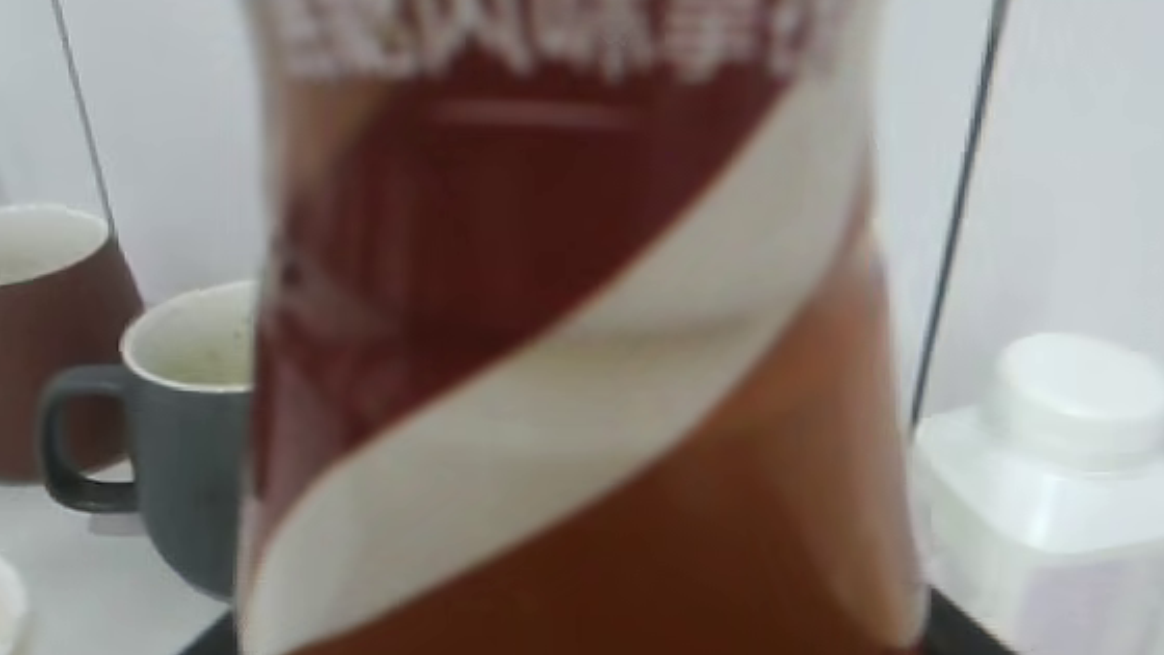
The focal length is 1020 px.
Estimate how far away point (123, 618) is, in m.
0.333
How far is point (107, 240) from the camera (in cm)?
39.5
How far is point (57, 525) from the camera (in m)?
0.375
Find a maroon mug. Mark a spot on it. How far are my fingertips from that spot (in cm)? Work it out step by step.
Where the fingertips would meet: at (593, 627), depth ≈ 12.1 cm
Maroon mug: at (38, 300), depth ≈ 36.1 cm
Ahead = object depth - fingertip depth = 36.1 - 12.1 = 24.0 cm
Right of the fingertips ≈ -19.7 cm
Down from the fingertips ≈ -6.5 cm
Total distance = √(ahead² + right² + down²) = √(24.0² + (-19.7)² + (-6.5)²) = 31.7 cm
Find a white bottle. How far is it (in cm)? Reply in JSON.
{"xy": [1063, 525], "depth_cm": 23.2}
